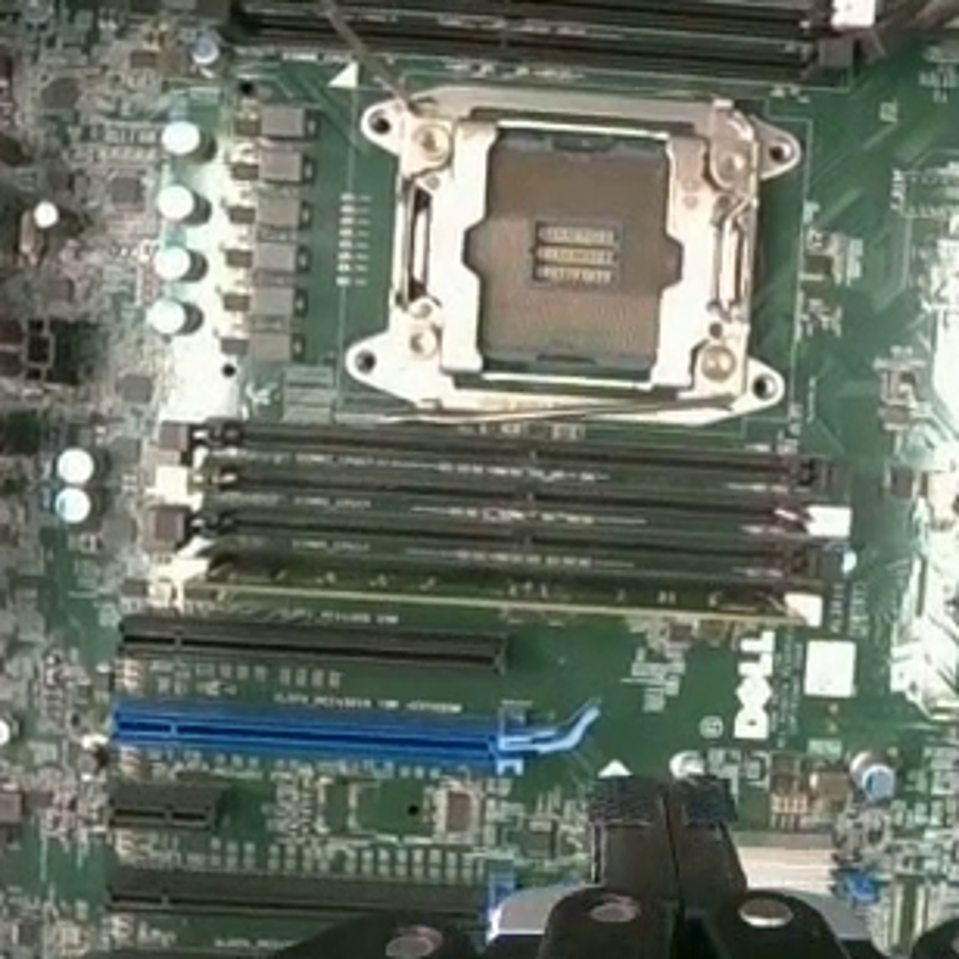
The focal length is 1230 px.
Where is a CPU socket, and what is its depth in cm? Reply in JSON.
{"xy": [574, 241], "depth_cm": 28.9}
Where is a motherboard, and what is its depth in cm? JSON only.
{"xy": [518, 368], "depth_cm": 28.9}
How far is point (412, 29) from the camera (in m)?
0.28
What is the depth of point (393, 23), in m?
0.28
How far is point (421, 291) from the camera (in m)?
0.29
